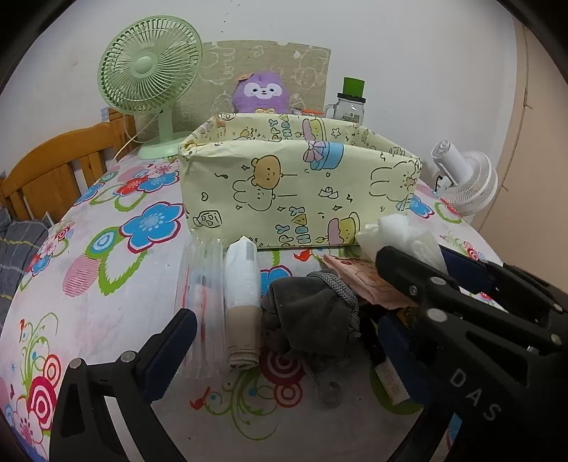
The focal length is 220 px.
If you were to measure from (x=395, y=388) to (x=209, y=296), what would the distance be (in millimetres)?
129

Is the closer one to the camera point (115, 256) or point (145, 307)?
point (145, 307)

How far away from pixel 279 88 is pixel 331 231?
0.451 m

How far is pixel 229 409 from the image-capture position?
0.323 feet

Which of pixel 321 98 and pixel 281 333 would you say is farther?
pixel 321 98

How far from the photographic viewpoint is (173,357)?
3.12 inches

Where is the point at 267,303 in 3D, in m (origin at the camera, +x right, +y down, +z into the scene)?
(-0.010, 0.030, 0.119)

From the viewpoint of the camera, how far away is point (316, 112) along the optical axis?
0.451 metres

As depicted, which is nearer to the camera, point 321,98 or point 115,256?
point 115,256

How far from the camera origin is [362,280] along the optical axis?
0.418ft

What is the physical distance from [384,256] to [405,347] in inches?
2.12

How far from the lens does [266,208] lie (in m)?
0.160

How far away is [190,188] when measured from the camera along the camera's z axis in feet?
0.458

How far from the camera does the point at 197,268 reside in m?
0.142

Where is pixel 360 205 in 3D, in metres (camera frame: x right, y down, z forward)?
(0.061, -0.036, 0.169)

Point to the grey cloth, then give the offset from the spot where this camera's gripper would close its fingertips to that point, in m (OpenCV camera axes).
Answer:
[312, 313], offset (0.015, 0.000, -0.017)

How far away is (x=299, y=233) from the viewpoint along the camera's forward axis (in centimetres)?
18.3

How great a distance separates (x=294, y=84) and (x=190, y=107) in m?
0.299
